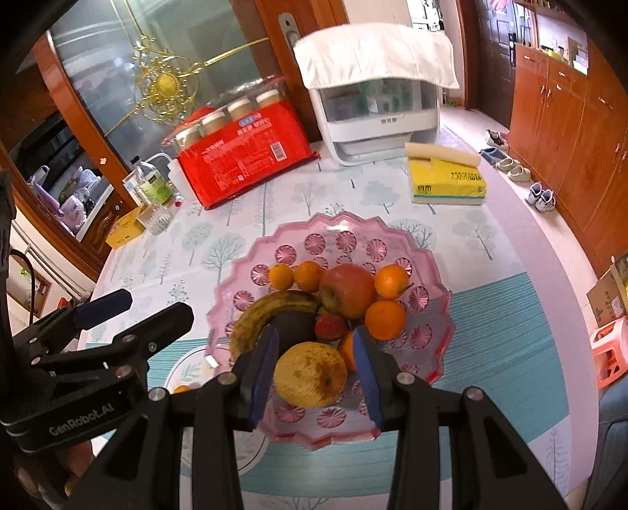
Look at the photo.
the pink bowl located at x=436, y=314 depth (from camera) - 219 millimetres
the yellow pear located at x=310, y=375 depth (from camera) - 194 millimetres
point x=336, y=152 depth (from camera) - 453 millimetres
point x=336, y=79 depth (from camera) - 299 millimetres
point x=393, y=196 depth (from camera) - 403 millimetres
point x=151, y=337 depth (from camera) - 94 millimetres
